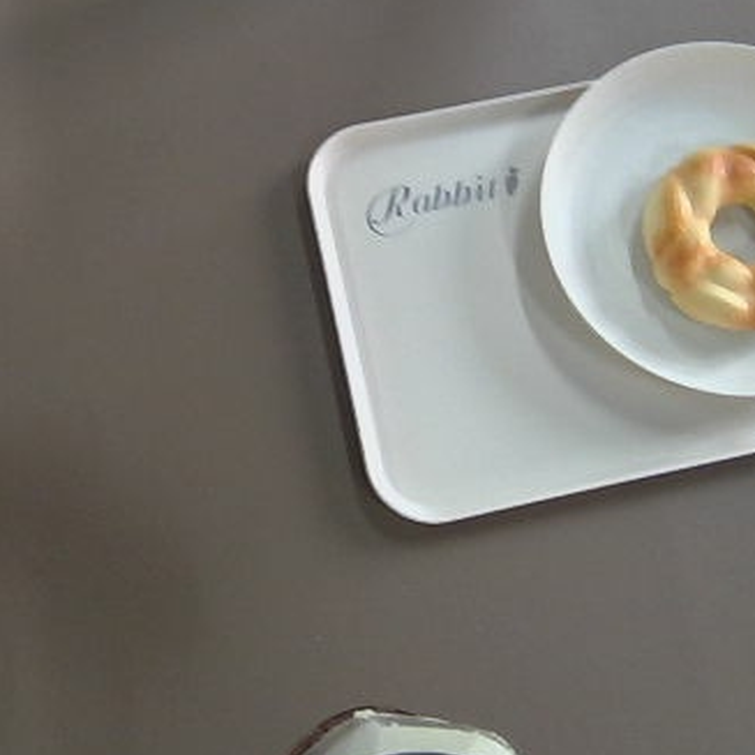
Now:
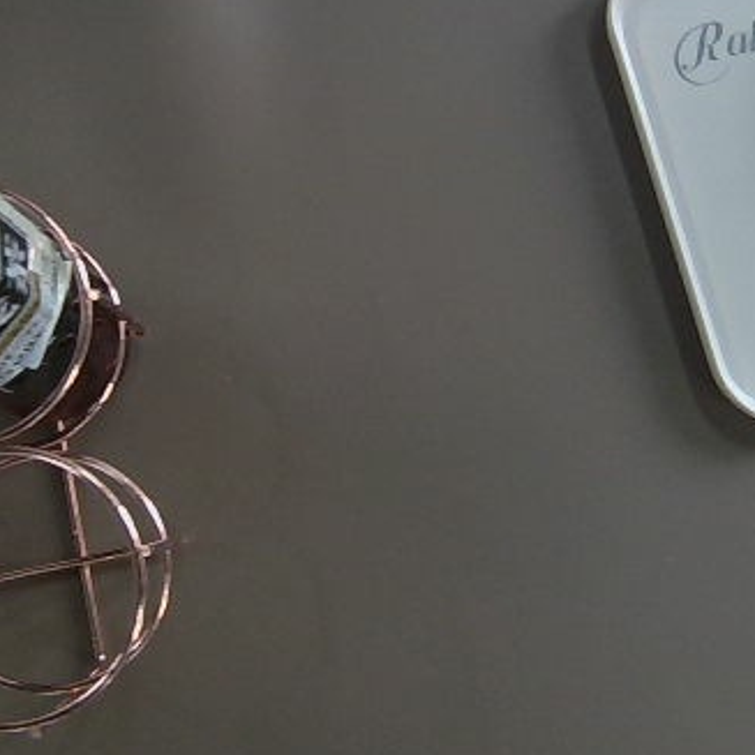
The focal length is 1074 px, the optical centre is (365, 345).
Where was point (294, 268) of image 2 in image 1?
[25, 378]
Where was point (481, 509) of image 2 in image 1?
[165, 589]
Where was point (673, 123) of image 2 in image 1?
[359, 267]
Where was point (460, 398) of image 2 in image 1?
[156, 492]
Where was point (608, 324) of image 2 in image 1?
[291, 433]
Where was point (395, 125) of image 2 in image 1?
[124, 262]
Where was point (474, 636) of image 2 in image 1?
[148, 702]
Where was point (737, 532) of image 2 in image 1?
[390, 618]
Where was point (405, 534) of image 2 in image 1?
[96, 609]
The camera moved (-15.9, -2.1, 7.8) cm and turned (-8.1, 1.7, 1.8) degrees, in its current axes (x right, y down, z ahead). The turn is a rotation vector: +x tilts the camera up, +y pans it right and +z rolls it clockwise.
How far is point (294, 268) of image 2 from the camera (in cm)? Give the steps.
Same point in image 1: (25, 378)
Lens distortion: small
With the camera's turn undone = (25, 378) rotated by (8.1, -1.7, -1.8) degrees = (-13, 237)
Parallax in x = -13 − 294 = -307 px
Pixels from centre = -13 − 365 = -378 px
Depth = (focal length × move right − pixels from centre × move ahead) ÷ parallax = (1074 × (-15.9) − (-378) × 7.8) ÷ (-307) = (-17076.6 − (-2948.4)) ÷ (-307) = -14128.2 ÷ (-307) = 46.0 cm
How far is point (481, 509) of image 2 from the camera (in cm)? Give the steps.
Same point in image 1: (165, 589)
Lens distortion: small
With the camera's turn undone = (165, 589) rotated by (8.1, -1.7, -1.8) degrees = (142, 441)
Parallax in x = 142 − 481 = -339 px
Pixels from centre = 142 − 365 = -223 px
Depth = (focal length × move right − pixels from centre × move ahead) ÷ parallax = (1074 × (-15.9) − (-223) × 7.8) ÷ (-339) = (-17076.6 − (-1739.4)) ÷ (-339) = -15337.2 ÷ (-339) = 45.2 cm
